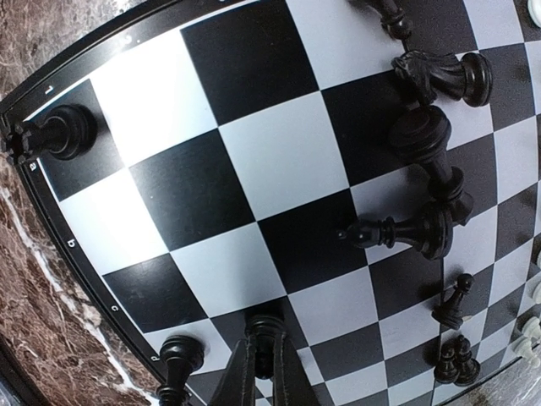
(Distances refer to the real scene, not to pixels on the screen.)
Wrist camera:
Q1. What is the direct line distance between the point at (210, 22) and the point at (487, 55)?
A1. 9.7 cm

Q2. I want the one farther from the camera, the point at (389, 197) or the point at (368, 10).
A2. the point at (389, 197)

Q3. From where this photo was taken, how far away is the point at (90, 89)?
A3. 7.4 cm

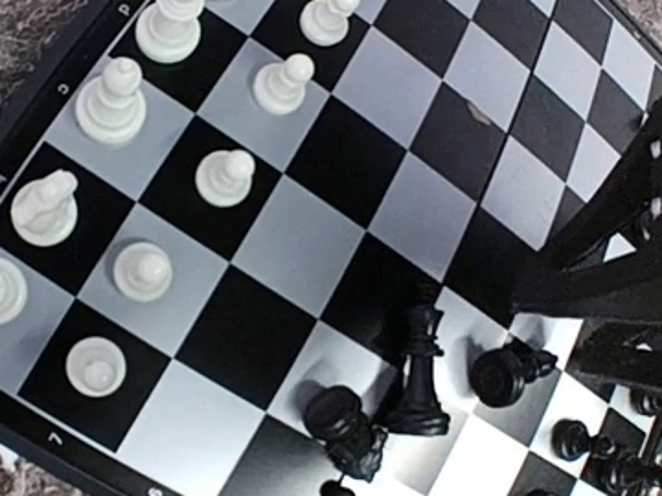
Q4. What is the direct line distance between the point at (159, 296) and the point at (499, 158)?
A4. 12.8 cm

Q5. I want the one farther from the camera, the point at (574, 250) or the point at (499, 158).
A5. the point at (499, 158)

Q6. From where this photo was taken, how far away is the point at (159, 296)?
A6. 16.9 cm

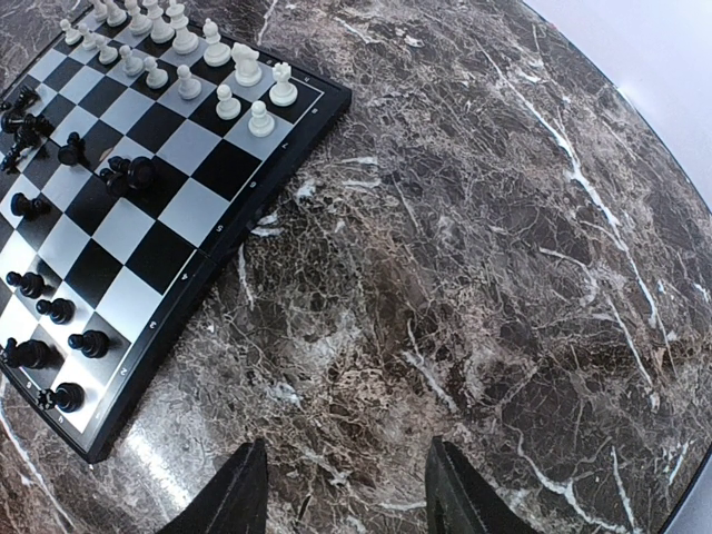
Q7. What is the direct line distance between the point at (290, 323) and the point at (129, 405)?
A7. 10.5 cm

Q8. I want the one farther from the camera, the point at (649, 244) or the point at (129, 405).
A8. the point at (649, 244)

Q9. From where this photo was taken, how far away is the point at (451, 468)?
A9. 8.0 cm

